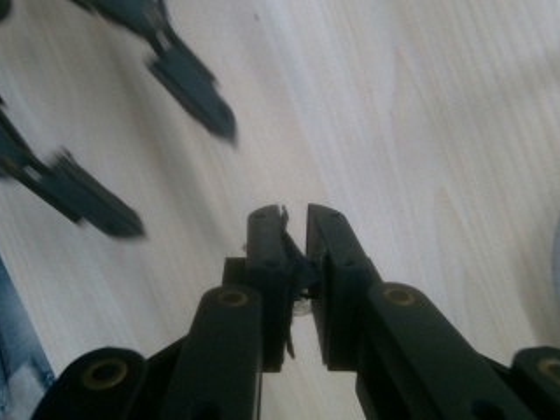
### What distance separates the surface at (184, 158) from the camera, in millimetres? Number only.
223

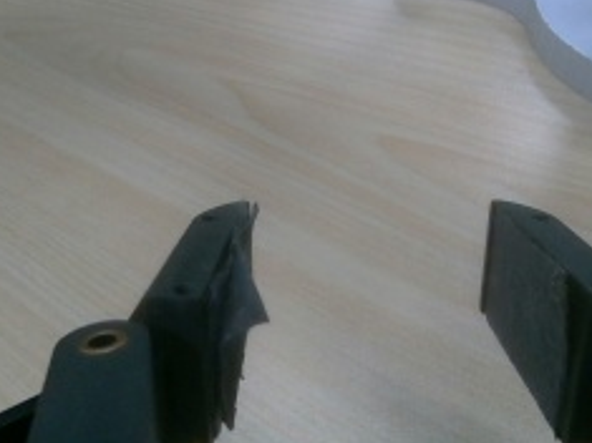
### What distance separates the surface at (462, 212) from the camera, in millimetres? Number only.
172

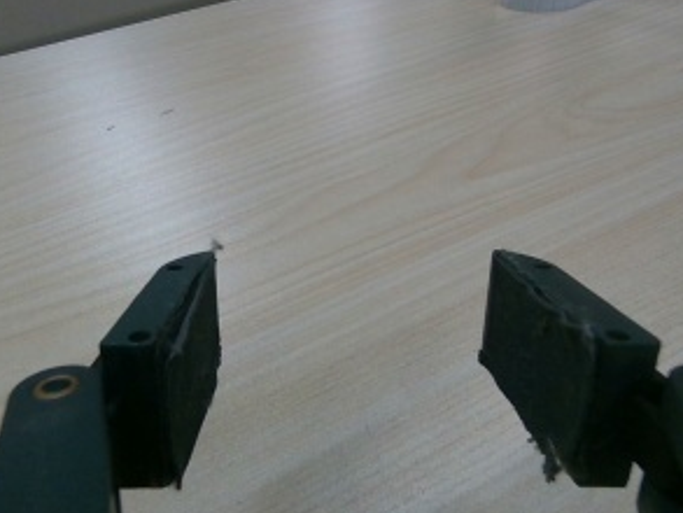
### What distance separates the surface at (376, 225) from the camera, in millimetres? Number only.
198

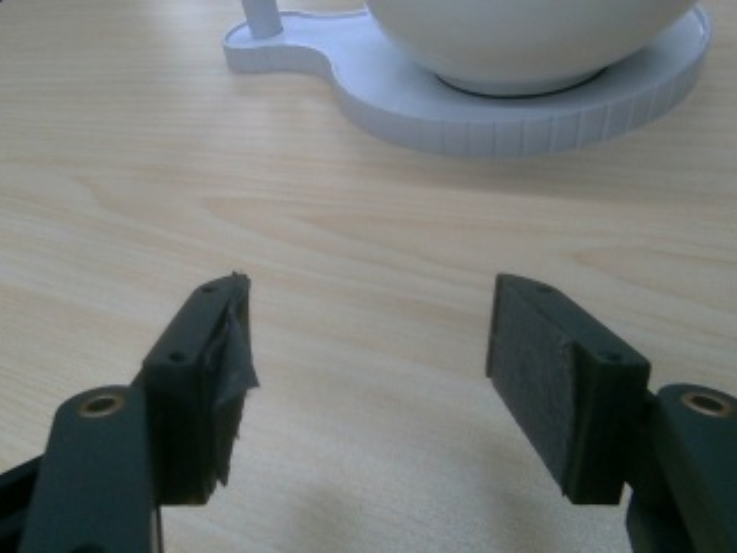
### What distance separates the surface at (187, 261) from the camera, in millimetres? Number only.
188

